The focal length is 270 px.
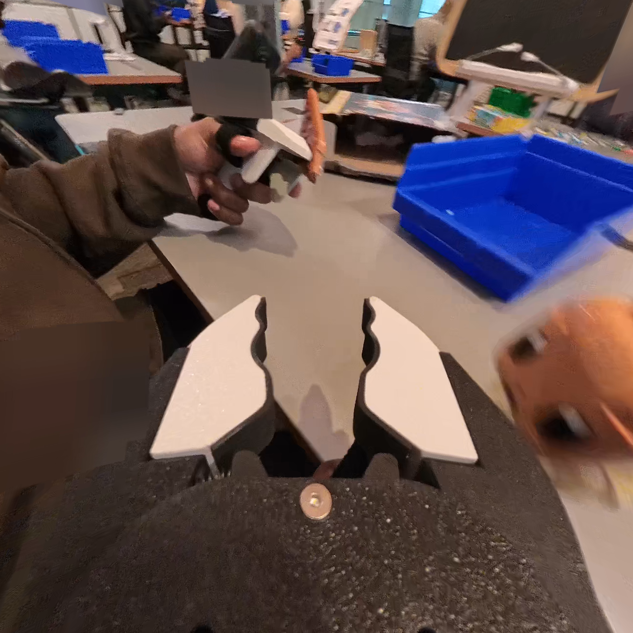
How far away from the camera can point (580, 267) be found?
1.215 ft

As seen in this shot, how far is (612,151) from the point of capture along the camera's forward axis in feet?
4.468

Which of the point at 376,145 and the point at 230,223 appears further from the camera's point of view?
the point at 376,145

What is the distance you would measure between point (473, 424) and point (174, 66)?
4523 mm

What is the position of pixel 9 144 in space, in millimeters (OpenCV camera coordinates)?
(-532, -298, 460)

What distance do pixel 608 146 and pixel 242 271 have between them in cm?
217.8

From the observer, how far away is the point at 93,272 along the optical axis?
32.4 centimetres

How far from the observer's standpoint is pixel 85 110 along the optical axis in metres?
2.044

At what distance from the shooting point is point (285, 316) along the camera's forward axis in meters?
0.262

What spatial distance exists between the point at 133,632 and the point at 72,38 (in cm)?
659.1

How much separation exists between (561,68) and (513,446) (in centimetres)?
70.7

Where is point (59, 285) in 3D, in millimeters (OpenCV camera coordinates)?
(-192, -23, 199)

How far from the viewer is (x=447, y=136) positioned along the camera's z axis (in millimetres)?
488

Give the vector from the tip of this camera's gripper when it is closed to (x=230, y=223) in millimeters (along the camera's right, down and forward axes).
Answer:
(-103, -103, 173)

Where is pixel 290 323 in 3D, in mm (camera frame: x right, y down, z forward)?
(-25, 7, 258)

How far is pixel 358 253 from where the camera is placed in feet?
1.133

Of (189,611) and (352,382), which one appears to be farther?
(352,382)

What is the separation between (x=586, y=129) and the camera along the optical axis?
166.9cm

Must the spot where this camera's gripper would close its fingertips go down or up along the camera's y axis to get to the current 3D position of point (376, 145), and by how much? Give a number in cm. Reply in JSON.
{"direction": "up", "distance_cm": 40.9}

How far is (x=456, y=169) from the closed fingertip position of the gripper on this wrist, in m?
0.390

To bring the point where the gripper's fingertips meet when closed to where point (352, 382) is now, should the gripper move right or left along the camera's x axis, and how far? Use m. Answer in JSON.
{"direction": "right", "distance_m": 0.031}

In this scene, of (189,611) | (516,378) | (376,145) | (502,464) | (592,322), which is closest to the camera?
(189,611)

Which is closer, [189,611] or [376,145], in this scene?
[189,611]

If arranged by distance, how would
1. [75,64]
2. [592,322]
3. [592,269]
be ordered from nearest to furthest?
1. [592,322]
2. [592,269]
3. [75,64]

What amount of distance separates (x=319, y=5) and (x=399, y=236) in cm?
450.5

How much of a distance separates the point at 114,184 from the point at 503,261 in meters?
0.418

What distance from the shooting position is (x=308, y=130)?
25.1 centimetres
